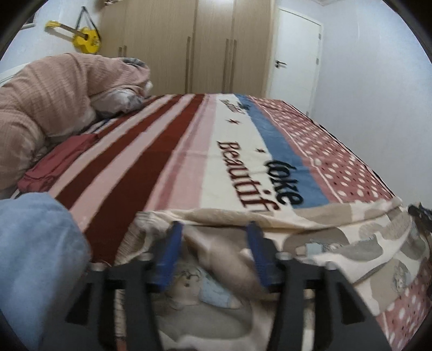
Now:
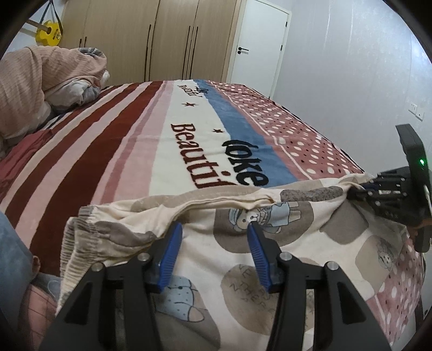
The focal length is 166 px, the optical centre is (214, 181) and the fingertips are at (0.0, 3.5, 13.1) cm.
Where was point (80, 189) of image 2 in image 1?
[133, 195]
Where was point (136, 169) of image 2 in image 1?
[187, 182]
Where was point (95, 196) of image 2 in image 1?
[150, 203]
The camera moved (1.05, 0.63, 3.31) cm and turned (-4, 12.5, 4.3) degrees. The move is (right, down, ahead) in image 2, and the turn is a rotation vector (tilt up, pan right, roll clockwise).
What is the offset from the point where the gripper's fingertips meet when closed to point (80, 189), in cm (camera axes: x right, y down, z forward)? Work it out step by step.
In image 1: (133, 195)
Lens distortion: too large to triangulate
Estimated depth ≈ 16.7 cm
Right of the camera ≈ -17.9 cm
Down from the camera ≈ 1.1 cm
Offset = (right, down, depth) − fingertips = (-17.9, 1.1, 16.7) − (0.0, 3.5, 13.1) = (-17.9, -2.4, 3.6) cm
Between the fingers? no
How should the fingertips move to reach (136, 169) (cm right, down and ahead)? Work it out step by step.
In image 1: (187, 182)
Lens distortion: too large to triangulate
Estimated depth ≈ 21.8 cm
Right of the camera ≈ -11.2 cm
Down from the camera ≈ -1.8 cm
Offset = (right, down, depth) − fingertips = (-11.2, -1.8, 21.8) − (0.0, 3.5, 13.1) = (-11.2, -5.3, 8.7) cm
Between the fingers? no
